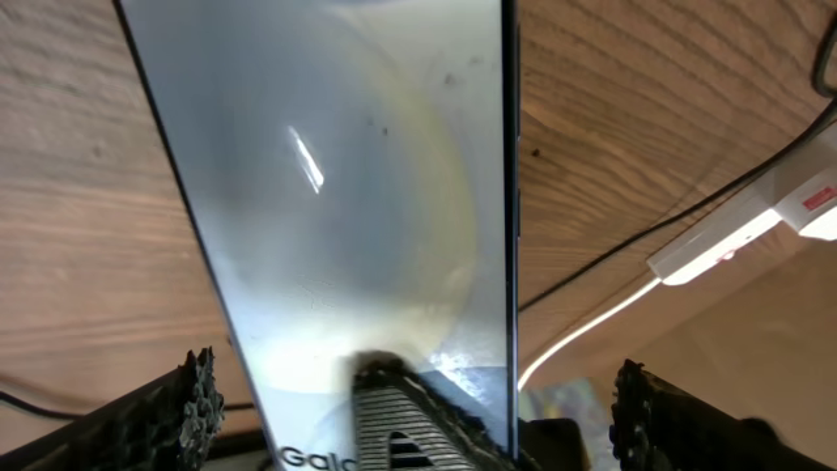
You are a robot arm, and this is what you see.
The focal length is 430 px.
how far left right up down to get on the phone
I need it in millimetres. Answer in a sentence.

I'd say 6 millimeters to the left and 39 millimeters up.

